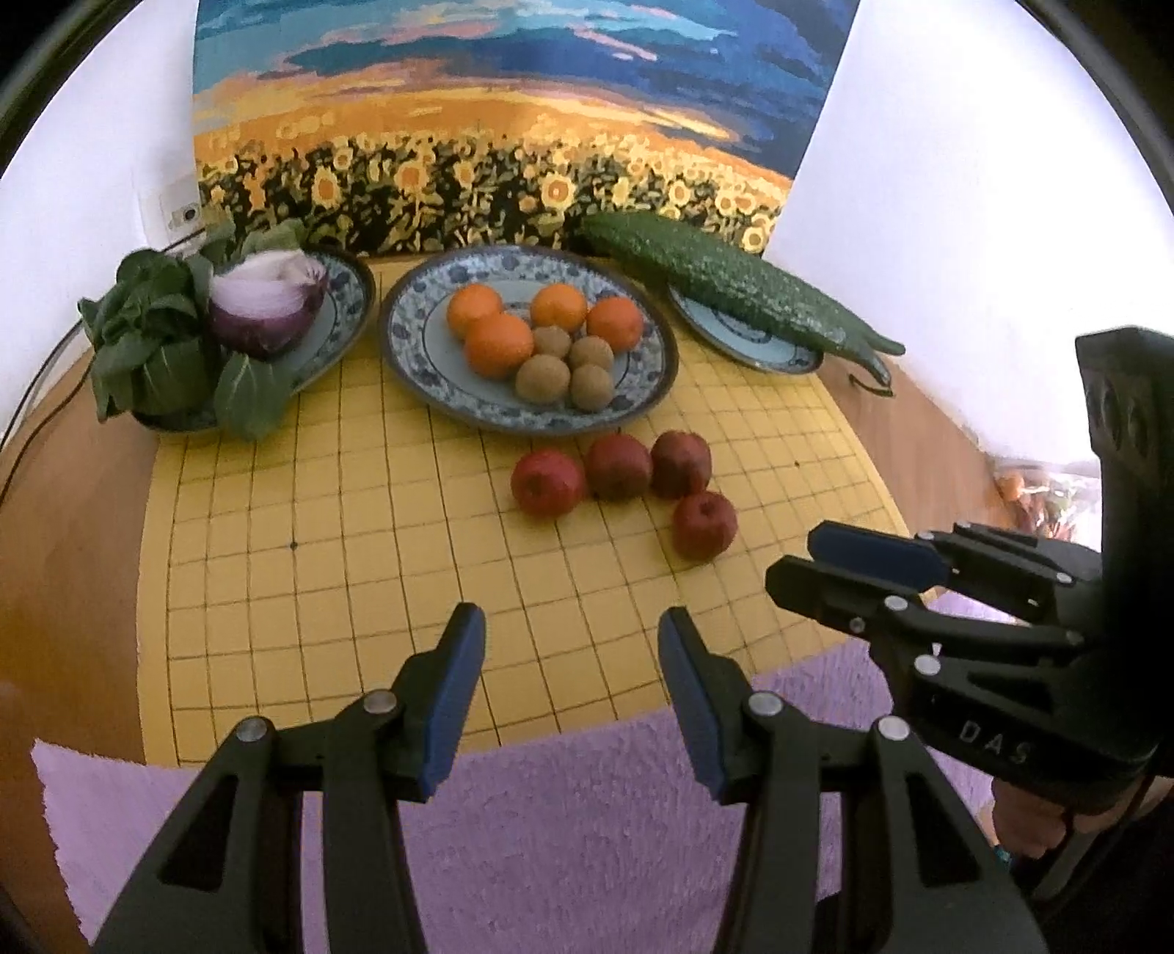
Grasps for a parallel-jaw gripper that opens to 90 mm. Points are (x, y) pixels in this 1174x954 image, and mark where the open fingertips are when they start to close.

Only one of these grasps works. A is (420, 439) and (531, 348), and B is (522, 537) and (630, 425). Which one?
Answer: A

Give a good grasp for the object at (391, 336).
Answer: [[454, 459], [537, 349]]

